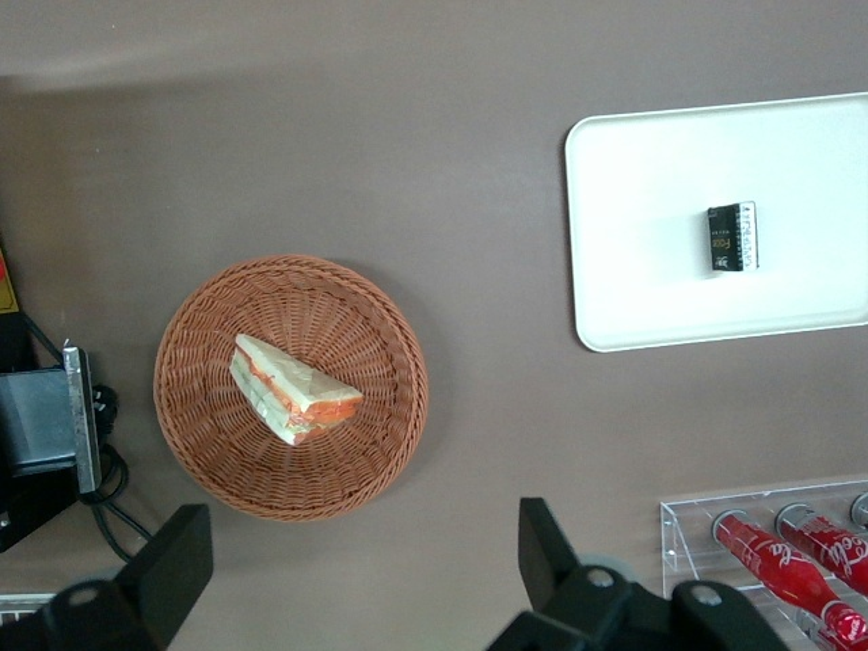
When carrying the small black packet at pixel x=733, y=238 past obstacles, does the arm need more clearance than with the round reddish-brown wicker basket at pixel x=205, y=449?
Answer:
no
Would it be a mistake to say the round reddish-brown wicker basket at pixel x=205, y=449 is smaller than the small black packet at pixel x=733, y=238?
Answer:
yes
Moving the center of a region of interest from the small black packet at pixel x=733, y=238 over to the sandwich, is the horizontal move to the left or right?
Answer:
left
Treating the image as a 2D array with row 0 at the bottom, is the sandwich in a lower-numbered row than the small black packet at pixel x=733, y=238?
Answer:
yes
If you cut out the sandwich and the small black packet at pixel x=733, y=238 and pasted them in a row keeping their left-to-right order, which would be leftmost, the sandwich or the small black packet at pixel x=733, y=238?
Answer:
the sandwich
